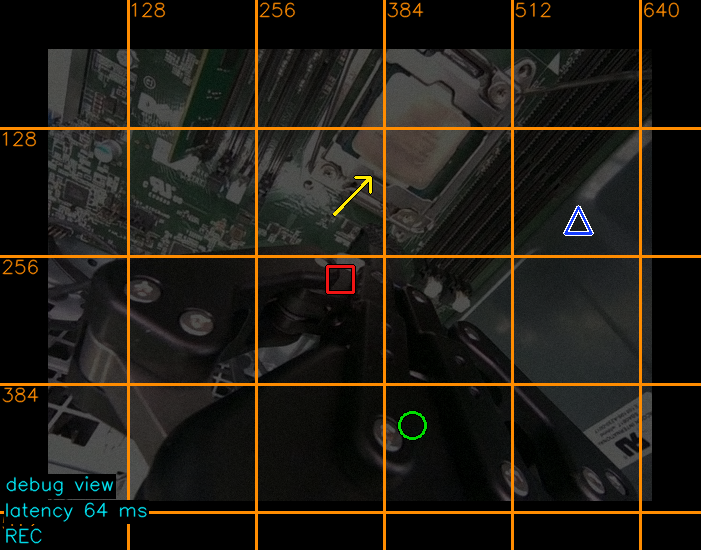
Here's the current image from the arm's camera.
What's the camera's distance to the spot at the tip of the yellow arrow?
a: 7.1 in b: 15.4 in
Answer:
a
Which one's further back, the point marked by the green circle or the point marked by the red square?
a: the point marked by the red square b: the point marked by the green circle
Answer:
a
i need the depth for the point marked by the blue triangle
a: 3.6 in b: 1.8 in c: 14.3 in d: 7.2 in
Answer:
d
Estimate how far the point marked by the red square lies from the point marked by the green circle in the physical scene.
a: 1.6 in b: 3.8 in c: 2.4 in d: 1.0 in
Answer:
c
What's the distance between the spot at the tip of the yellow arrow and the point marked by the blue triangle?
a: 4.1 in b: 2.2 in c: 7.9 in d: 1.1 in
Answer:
a
